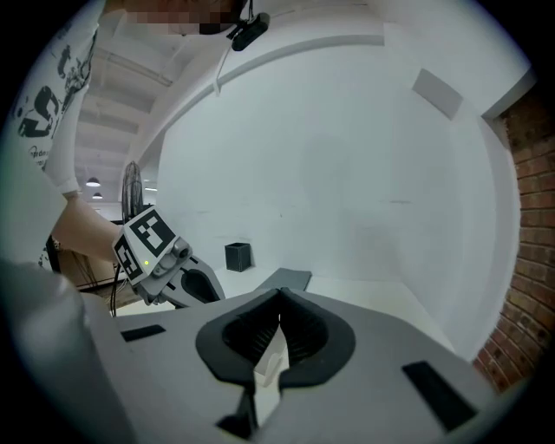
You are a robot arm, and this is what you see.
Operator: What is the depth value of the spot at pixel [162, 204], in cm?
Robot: 116.5cm.
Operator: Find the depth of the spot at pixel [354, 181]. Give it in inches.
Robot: 18.3in.
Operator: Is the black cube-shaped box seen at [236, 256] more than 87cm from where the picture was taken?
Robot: No.
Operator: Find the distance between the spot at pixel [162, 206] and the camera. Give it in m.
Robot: 1.166m.
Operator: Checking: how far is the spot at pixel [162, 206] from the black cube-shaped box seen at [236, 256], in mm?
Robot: 1263mm.
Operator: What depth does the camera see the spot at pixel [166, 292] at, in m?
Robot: 0.135m.
